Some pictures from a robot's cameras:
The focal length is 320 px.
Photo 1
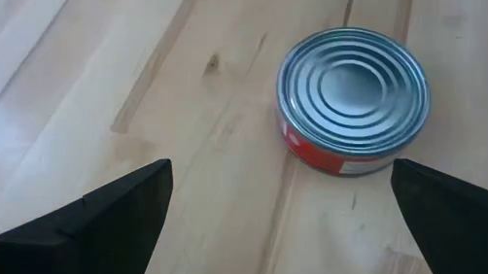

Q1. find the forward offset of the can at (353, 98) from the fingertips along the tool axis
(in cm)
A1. approx. 6.8 cm

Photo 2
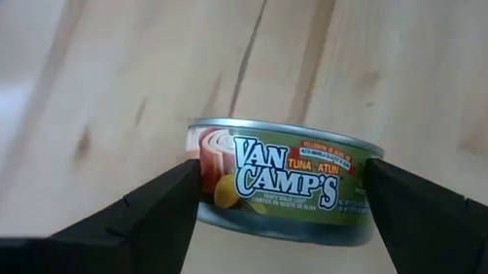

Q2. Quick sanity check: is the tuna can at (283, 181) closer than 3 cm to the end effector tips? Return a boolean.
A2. true

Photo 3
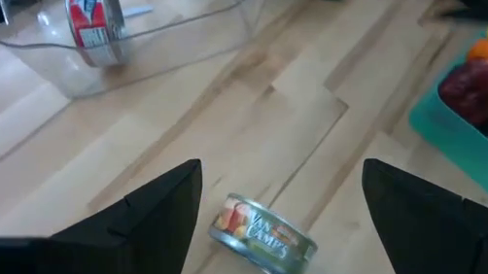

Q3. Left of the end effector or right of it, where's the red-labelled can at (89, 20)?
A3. left

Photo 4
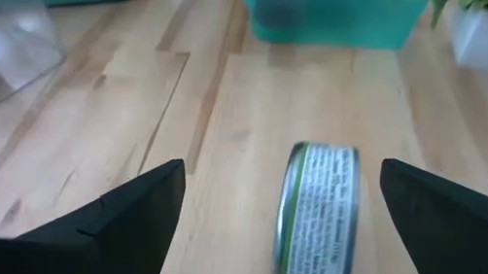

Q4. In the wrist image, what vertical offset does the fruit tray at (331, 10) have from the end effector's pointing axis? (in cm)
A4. 4.7 cm up

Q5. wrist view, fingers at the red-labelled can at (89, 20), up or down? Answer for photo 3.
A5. up

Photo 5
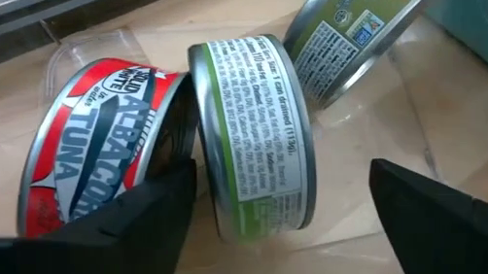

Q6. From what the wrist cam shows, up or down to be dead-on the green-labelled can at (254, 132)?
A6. up

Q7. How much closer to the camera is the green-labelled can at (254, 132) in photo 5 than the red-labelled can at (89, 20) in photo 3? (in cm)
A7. 18.7 cm

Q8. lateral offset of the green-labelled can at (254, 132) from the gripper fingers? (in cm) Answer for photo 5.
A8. 1.1 cm to the left

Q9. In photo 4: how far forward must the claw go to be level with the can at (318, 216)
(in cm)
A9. approx. 1.7 cm

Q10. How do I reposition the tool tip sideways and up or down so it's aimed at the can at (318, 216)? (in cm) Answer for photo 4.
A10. 1.7 cm to the right, then 3.3 cm down

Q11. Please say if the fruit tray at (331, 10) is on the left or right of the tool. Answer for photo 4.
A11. right

